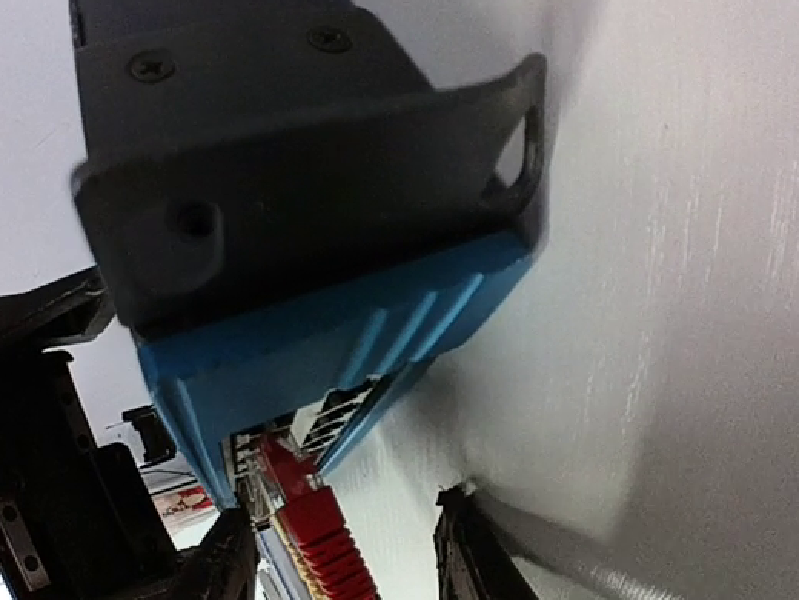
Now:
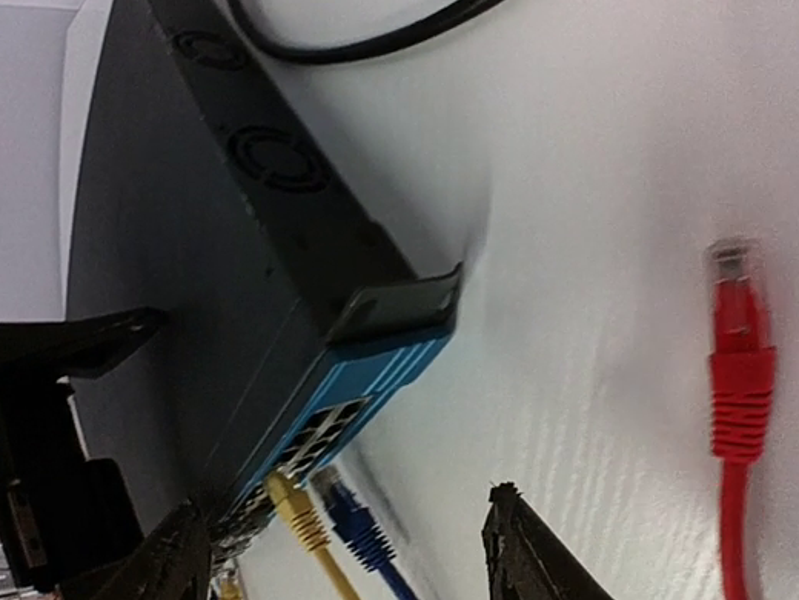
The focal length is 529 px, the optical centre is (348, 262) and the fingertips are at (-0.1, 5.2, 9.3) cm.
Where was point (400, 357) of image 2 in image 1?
[390, 324]
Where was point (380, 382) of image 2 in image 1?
[369, 365]
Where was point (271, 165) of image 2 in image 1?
out of view
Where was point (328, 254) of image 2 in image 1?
[216, 80]
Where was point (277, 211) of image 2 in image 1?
[131, 20]
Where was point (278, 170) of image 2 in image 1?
out of view
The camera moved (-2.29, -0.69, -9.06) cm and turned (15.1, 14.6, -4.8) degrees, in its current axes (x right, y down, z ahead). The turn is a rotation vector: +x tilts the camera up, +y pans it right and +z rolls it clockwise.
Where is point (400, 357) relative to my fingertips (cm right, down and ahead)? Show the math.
Same point in image 1: (390, 324)
Lens distortion: small
Corrected for the turn = (390, 324) rotated by (-15.1, -14.6, 4.8) degrees = (240, 474)
Shift in x = 240 - 400 = -160 px
Pixels from centre = 240 - 348 = -108 px
Depth = (focal length · move right - pixels from centre · move ahead) / shift = (529 · (-2.29) - (-108) · (-9.06)) / (-160) = (-1211.41 - 978.48) / (-160) = -2189.89 / (-160) = 13.7 cm
Right of the camera = (x - centre x) · depth / focal length = (400 - 348) · 13.7 / 529 = 1.3 cm
Down from the camera = (y - centre y) · depth / focal length = (357 - 262) · 13.7 / 529 = 2.5 cm
From the fingertips = (right, down, depth) - fingertips = (1.3, 2.5, 13.7) - (-0.1, 5.2, 9.3) = (1.4, -2.7, 4.4) cm
Between the fingers? no
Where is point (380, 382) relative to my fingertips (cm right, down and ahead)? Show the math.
Same point in image 1: (369, 365)
Lens distortion: small
Corrected for the turn = (369, 365) rotated by (-15.1, -14.6, 4.8) degrees = (211, 523)
Shift in x = 211 - 380 = -169 px
Pixels from centre = 211 - 348 = -137 px
Depth = (focal length · move right - pixels from centre · move ahead) / shift = (529 · (-2.29) - (-137) · (-9.06)) / (-169) = (-1211.41 - 1241.22) / (-169) = -2452.63 / (-169) = 14.5 cm
Right of the camera = (x - centre x) · depth / focal length = (380 - 348) · 14.5 / 529 = 0.9 cm
Down from the camera = (y - centre y) · depth / focal length = (382 - 262) · 14.5 / 529 = 3.3 cm
From the fingertips = (right, down, depth) - fingertips = (0.9, 3.3, 14.5) - (-0.1, 5.2, 9.3) = (1.0, -1.9, 5.2) cm
Between the fingers? no
